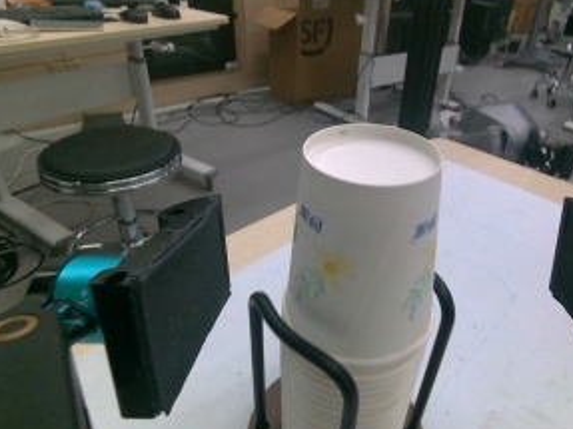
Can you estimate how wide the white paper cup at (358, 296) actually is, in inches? about 2.2 in
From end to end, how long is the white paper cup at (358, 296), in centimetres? about 9.8 cm
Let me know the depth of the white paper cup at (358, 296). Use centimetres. about 16.5 cm
